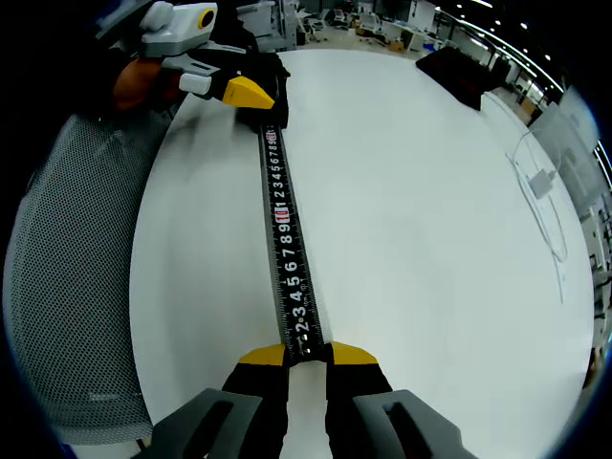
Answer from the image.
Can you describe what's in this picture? A gripper with yellow tips holds the end of a black measuring tape stretched over a white table, with another yellow-tipped gripper at the far end and an office behind.
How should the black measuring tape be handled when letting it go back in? Keep hold of the end and guide it back slowly so it doesn't snap or twist.
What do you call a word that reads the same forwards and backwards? A palindrome
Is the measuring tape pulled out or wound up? The measuring tape is pulled out across the table.
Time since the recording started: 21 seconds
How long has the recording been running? 21 seconds
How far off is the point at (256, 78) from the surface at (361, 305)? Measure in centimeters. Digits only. 23.4
